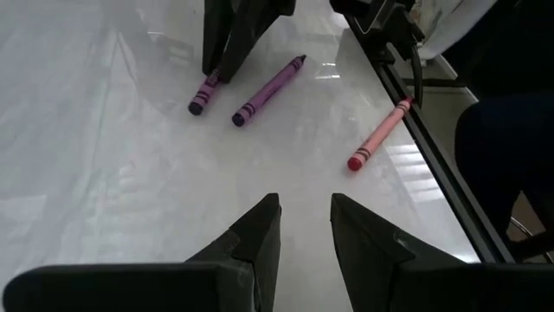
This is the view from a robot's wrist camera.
<question>Checking: how far is point (339, 299) from my camera right now?</question>
<answer>0.129 metres</answer>
<question>i need the depth for point (80, 74)</question>
<answer>0.177 metres</answer>
<question>Which of point (451, 206) and point (407, 81) is the camera farther from?</question>
<answer>point (407, 81)</answer>
<question>is point (380, 146) further away than 0.3 metres from cam</question>
<answer>no</answer>
